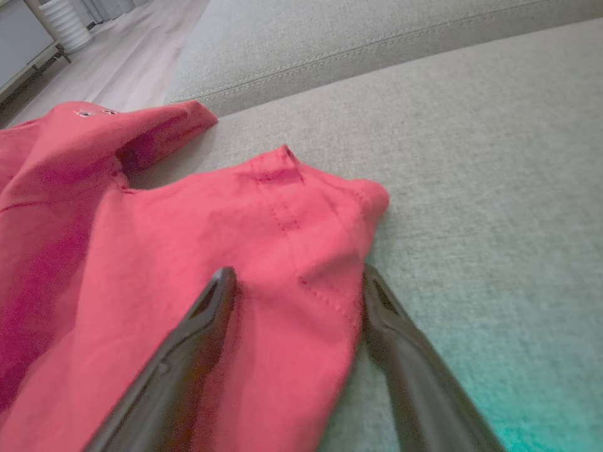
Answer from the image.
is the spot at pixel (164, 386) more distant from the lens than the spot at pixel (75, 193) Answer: No.
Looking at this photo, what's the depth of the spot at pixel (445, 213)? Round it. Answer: 4 in.
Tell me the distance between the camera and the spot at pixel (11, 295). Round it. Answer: 4 in.
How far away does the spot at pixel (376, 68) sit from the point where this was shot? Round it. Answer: 13 in.
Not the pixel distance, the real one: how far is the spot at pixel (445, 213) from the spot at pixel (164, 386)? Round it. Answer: 4 in.
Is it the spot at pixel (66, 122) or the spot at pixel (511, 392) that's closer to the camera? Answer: The spot at pixel (511, 392).
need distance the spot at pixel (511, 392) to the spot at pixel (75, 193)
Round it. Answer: 7 in.
